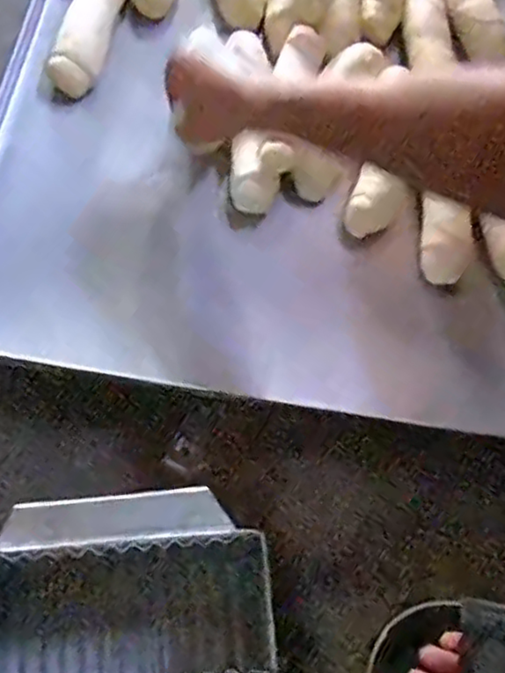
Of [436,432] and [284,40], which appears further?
[284,40]

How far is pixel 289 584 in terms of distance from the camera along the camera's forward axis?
51.7cm

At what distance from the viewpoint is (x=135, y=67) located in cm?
72.4

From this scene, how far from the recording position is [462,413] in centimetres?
62.6

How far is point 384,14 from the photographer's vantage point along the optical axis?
74.8cm

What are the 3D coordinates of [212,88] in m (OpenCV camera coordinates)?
(-0.032, -0.198, 0.536)

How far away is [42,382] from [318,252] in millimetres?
285

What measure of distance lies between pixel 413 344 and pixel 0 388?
0.375 m

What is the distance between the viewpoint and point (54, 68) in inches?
26.08

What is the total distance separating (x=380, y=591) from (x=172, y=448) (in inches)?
7.60

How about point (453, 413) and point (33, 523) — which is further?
point (453, 413)

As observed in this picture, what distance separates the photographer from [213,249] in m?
0.636

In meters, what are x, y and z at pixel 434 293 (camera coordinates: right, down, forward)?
(0.174, -0.041, 0.653)

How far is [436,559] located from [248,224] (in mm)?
336

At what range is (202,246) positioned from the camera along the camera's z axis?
632mm

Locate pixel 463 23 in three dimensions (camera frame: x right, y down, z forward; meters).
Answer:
(0.236, -0.350, 0.757)

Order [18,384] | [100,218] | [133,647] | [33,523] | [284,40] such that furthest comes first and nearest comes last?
[284,40] > [100,218] > [18,384] > [133,647] > [33,523]

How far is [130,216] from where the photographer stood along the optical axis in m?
0.610

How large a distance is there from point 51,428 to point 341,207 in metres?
0.336

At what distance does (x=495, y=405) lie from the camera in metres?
0.622

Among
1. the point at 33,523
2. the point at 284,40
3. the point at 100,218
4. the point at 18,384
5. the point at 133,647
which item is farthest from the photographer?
the point at 284,40

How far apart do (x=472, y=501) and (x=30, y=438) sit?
1.163 feet

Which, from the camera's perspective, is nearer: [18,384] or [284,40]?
[18,384]
